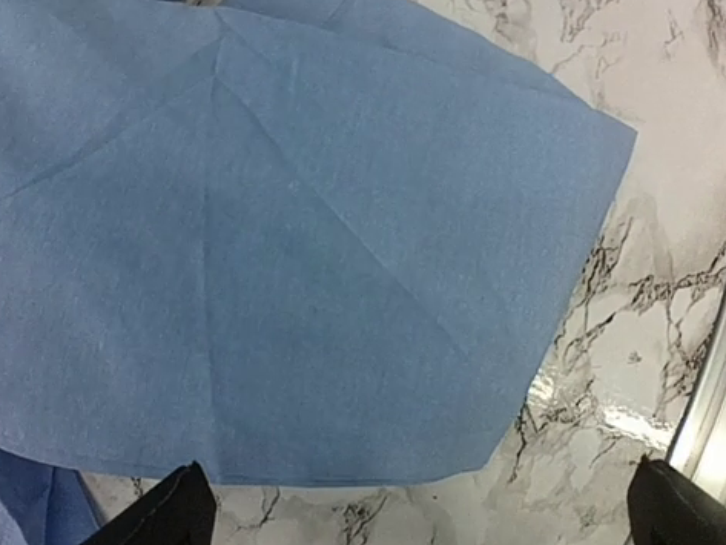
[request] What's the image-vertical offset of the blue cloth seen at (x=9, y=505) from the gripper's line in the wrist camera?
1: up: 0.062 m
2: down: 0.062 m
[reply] 2
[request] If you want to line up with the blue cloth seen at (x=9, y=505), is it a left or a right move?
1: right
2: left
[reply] 2
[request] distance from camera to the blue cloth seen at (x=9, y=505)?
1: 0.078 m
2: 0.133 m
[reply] 2
